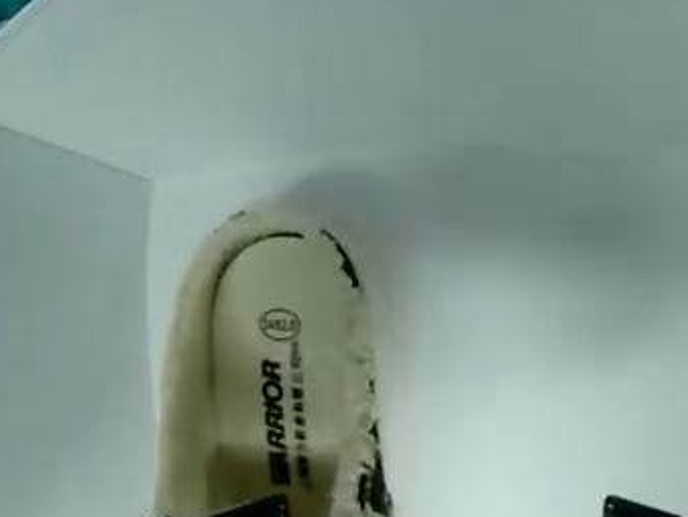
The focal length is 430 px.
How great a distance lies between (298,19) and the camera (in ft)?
0.324

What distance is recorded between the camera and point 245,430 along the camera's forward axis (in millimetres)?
156

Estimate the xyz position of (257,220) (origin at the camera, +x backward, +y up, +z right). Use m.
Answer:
(-0.150, 0.014, -0.031)

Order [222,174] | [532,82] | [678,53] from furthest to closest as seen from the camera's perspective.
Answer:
[222,174] → [532,82] → [678,53]

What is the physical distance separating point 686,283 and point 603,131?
3.14 inches

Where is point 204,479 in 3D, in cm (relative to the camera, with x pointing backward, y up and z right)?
(-14.1, -7.8, -5.7)

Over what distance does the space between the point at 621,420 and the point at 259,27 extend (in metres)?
0.198

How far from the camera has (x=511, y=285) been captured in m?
0.165

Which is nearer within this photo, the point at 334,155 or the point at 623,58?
the point at 623,58

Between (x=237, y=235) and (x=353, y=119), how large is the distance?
6.0 cm

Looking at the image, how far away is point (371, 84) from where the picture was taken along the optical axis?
13.5 centimetres

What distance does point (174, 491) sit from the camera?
125 mm

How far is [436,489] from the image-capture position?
0.527 ft

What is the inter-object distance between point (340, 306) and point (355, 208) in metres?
0.057

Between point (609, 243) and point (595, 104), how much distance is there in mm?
63

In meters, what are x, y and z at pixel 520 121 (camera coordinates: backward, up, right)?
(-0.151, 0.056, 0.064)

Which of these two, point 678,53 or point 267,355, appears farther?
point 267,355

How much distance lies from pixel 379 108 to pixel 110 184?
0.125m

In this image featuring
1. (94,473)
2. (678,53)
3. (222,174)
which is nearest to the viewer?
(678,53)

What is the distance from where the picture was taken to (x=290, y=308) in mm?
151

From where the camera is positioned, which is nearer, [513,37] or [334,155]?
[513,37]

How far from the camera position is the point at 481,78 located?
0.126 metres

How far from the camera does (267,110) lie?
153 mm
